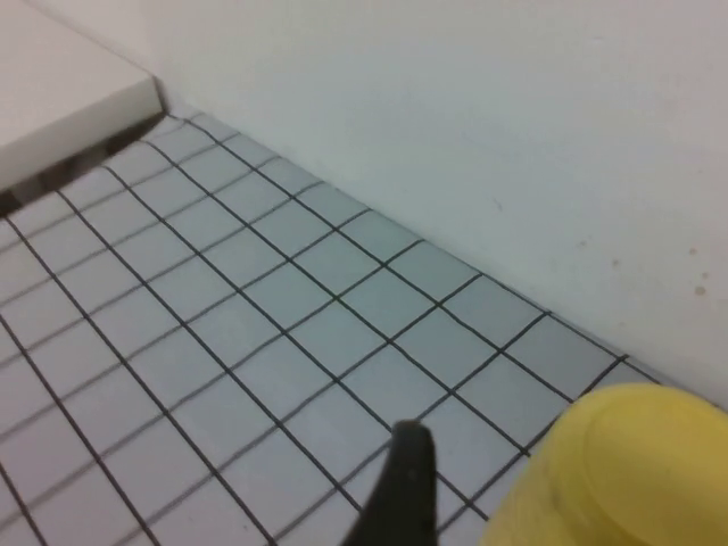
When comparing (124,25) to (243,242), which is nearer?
(243,242)

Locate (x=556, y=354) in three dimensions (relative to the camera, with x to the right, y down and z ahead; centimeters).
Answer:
(11.4, 4.1, 39.0)

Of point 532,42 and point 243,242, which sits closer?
point 532,42

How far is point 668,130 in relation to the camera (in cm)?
28.7

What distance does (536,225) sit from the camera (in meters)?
0.376

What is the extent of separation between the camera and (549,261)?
385 millimetres

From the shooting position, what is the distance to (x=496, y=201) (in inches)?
15.27

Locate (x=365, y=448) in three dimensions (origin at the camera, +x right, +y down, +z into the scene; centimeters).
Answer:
(0.6, 8.6, 35.4)

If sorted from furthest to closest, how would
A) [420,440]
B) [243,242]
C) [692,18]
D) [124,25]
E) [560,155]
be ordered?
[124,25]
[243,242]
[560,155]
[692,18]
[420,440]

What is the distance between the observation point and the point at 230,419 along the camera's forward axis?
36.7 cm

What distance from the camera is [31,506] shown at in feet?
1.104

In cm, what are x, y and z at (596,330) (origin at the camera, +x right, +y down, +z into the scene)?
(13.7, 2.8, 39.3)

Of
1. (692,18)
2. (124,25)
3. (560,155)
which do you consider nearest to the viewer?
(692,18)

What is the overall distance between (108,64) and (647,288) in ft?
1.609

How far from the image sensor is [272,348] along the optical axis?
40.1 centimetres

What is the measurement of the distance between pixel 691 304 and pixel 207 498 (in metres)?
0.251

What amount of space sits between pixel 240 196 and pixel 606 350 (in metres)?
0.274

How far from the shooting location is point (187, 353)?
401 mm

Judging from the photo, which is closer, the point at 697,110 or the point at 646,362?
the point at 697,110

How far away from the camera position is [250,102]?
519 mm

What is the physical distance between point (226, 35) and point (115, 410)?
0.270 m

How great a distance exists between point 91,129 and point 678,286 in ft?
1.535

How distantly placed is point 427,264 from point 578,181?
129 mm
